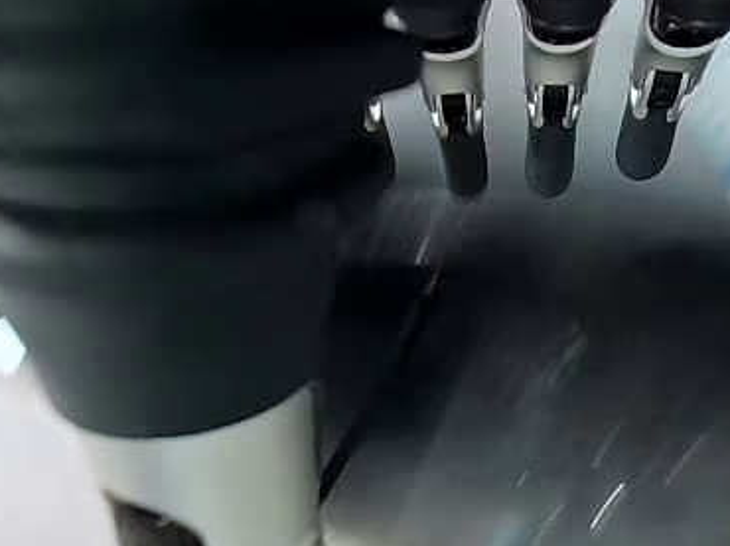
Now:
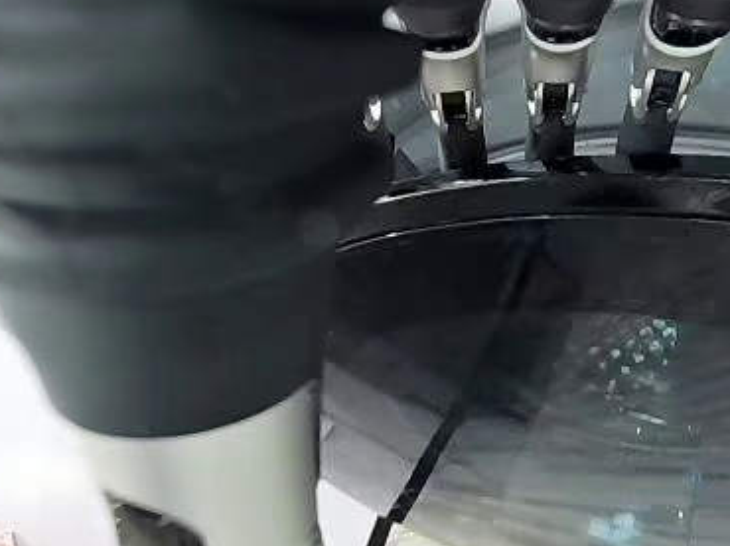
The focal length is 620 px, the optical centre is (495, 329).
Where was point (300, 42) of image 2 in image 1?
on the gripper
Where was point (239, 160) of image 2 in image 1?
on the gripper
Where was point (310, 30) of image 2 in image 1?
on the gripper
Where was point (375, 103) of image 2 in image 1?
on the gripper
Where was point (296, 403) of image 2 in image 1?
on the gripper
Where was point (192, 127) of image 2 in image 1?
on the gripper
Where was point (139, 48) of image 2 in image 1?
on the gripper
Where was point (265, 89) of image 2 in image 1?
on the gripper
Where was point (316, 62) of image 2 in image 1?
on the gripper
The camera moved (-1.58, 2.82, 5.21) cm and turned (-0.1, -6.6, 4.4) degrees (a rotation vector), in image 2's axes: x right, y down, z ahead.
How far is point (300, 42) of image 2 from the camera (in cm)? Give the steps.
Same point in image 1: it moves with the camera, so can't triangulate
Depth ≈ 5.6 cm
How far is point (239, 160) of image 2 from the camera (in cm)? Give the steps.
Same point in image 1: it moves with the camera, so can't triangulate
Depth ≈ 5.8 cm
